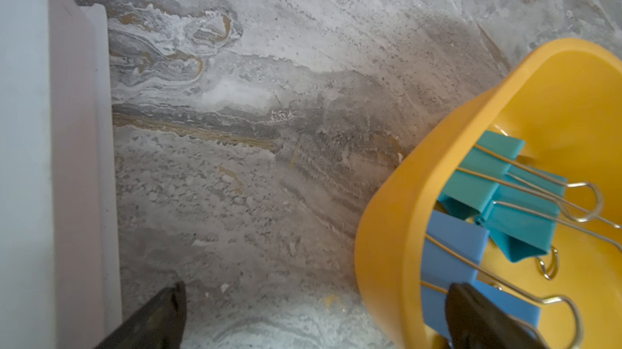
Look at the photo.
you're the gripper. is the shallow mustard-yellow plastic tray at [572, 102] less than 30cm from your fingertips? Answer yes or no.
yes
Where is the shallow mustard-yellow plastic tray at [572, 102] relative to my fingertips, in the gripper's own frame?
right 12.3cm, then up 4.0cm, then forward 6.4cm
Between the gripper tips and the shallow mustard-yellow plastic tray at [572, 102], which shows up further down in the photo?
the gripper tips
